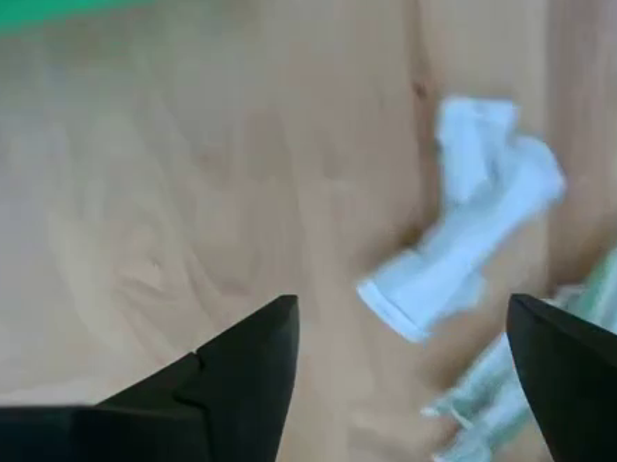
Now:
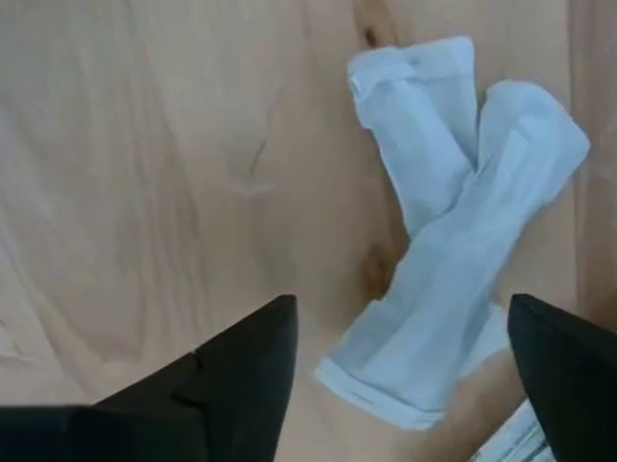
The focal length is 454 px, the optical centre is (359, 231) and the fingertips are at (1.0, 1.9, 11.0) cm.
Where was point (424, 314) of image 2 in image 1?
[442, 265]
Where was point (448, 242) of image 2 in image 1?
[465, 224]
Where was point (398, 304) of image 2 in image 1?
[424, 257]
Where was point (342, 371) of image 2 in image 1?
[377, 291]
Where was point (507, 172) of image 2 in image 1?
[511, 189]
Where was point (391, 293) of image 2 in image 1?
[419, 249]
